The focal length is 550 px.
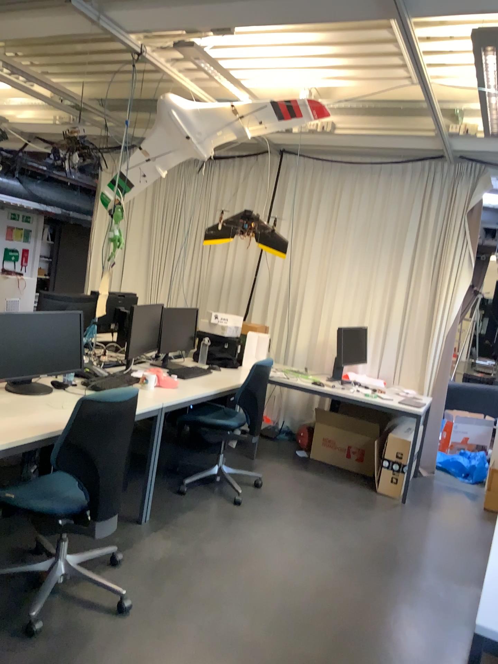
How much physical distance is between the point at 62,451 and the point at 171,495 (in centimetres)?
161

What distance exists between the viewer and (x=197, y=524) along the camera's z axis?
11.1 ft

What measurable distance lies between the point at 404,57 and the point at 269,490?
3124 millimetres

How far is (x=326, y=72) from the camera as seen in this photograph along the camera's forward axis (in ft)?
14.0

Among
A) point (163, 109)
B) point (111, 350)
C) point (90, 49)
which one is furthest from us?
point (111, 350)

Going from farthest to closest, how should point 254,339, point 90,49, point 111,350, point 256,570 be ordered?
point 254,339, point 111,350, point 90,49, point 256,570

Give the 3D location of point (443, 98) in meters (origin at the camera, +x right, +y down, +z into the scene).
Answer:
(1.47, -1.75, 4.19)

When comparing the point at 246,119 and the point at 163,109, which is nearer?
the point at 163,109

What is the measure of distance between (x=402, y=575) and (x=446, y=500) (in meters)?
1.58

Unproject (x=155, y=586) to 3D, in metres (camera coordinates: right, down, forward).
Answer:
(-0.45, 1.22, 2.64)

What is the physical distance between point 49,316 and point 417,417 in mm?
2921

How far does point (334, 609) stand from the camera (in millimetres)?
2699

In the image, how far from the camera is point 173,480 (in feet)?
12.9

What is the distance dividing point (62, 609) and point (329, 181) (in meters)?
3.86

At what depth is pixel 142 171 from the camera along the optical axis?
4.32 m

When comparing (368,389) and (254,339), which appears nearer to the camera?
(368,389)

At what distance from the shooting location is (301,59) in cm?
428

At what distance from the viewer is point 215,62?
3.59 meters

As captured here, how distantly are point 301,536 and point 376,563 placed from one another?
471 mm

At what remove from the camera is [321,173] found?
487 cm

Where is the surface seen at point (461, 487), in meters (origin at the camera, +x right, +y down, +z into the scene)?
(1.87, 1.39, 4.89)

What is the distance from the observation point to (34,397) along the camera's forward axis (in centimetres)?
292

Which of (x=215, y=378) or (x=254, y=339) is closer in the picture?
(x=215, y=378)
